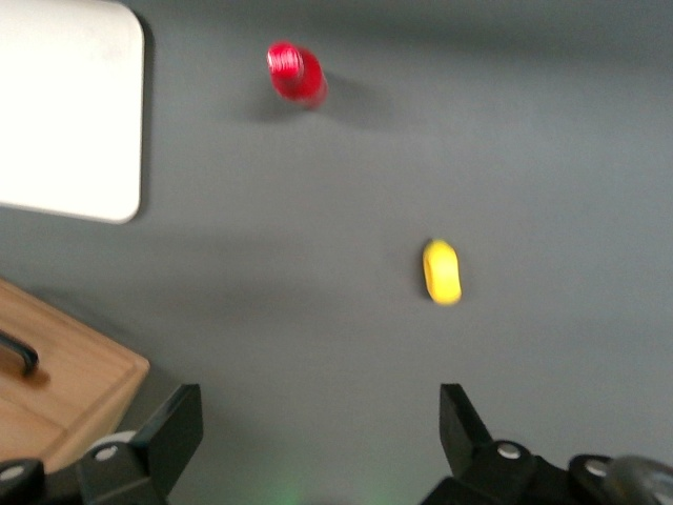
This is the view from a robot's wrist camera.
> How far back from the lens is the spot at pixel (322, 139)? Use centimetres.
Roughly 51.8 centimetres from the viewpoint.
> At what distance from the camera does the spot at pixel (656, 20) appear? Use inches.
The spot at pixel (656, 20) sits about 18.9 inches away.
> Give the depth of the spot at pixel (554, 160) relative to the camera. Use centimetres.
52.2 centimetres, roughly.
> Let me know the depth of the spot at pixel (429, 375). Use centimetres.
Close to 60.4 centimetres.
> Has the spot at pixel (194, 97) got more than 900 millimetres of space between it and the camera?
No
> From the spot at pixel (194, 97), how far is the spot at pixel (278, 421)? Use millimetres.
481 millimetres
